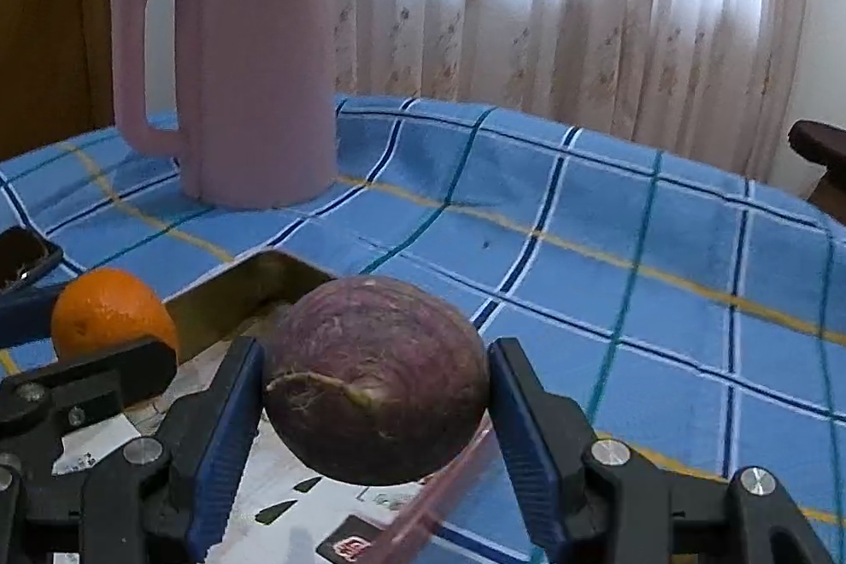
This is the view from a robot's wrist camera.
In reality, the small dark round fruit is 46 mm wide.
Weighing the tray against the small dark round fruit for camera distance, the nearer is the small dark round fruit.
